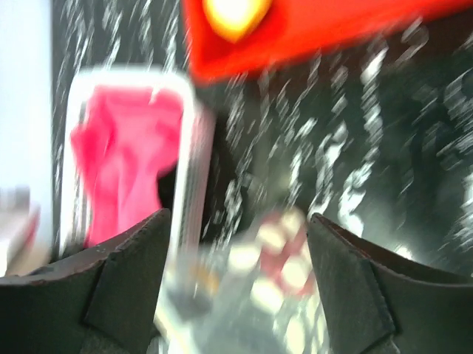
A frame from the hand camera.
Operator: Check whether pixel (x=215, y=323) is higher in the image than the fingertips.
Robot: no
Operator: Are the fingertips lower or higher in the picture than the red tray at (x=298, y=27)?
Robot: lower
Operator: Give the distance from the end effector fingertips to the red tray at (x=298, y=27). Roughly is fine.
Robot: about 31 cm
